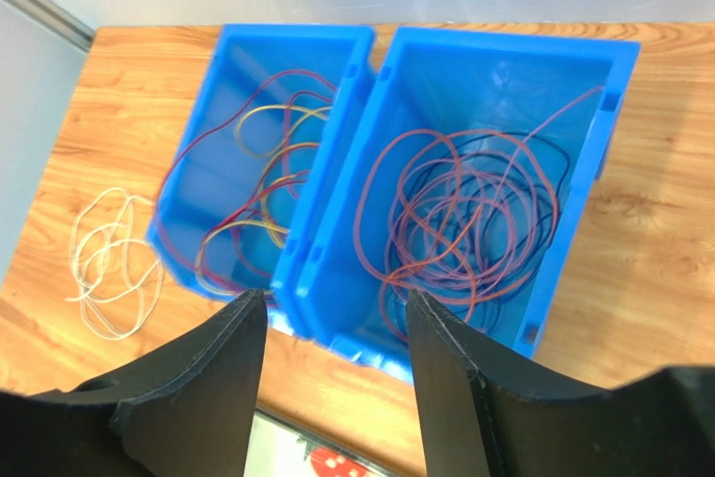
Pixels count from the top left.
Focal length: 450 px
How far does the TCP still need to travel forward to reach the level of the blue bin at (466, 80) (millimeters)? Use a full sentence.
The blue bin at (466, 80) lies ahead of the gripper tips, along the gripper axis, by 221 mm.
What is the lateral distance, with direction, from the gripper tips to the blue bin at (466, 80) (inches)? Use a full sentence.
The arm's lateral step to align the jaws with the blue bin at (466, 80) is 3.8 in to the right.
